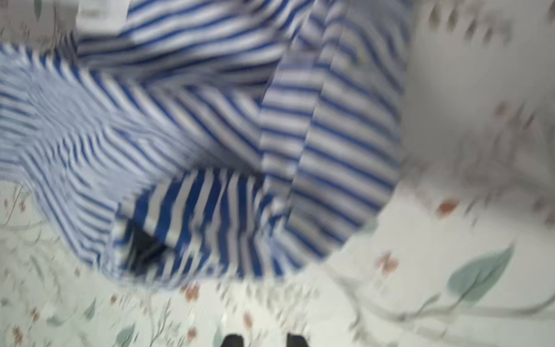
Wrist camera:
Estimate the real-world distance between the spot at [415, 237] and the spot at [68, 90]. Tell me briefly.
Around 8.3in.
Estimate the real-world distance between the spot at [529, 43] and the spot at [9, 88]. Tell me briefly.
Around 11.7in.
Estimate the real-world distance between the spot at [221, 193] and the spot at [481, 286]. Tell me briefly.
Around 4.9in.
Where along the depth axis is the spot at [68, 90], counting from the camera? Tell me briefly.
It's about 7.2in away.
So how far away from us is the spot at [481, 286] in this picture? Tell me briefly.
5.6in.
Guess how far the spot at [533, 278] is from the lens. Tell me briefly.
About 5.3in from the camera.
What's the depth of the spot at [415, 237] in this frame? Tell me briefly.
Looks like 6.0in.
